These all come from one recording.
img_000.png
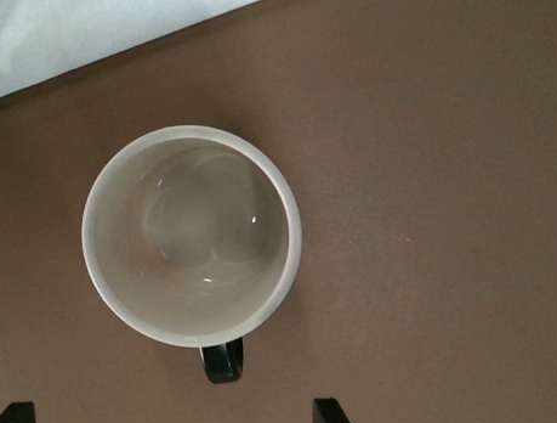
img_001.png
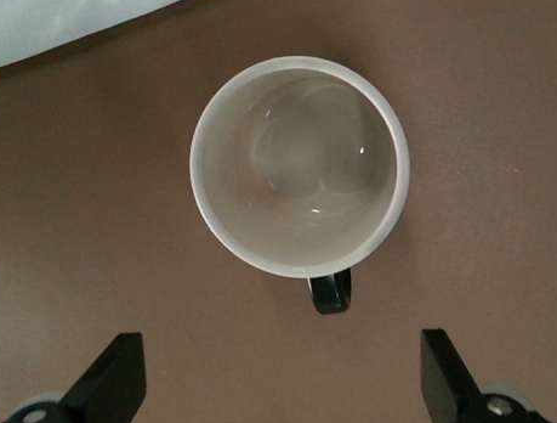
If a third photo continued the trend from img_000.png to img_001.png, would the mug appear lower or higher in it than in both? higher
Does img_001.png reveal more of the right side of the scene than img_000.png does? no
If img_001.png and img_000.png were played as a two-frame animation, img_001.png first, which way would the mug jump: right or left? left
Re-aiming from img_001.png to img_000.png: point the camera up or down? up
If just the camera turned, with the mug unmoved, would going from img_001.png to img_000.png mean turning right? yes
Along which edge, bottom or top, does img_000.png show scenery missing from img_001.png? top
